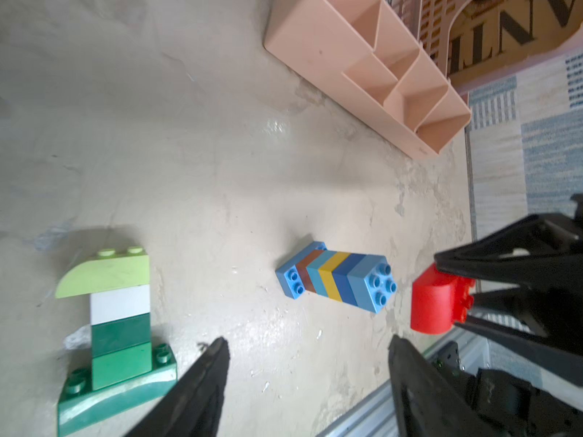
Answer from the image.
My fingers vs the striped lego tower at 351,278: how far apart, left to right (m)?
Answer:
0.031 meters right
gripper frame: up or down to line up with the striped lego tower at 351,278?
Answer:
down
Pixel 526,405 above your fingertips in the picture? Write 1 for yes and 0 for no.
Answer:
0
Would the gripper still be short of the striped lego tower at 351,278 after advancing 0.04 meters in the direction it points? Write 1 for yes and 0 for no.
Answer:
1
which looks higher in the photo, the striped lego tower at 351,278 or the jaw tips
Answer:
the striped lego tower at 351,278
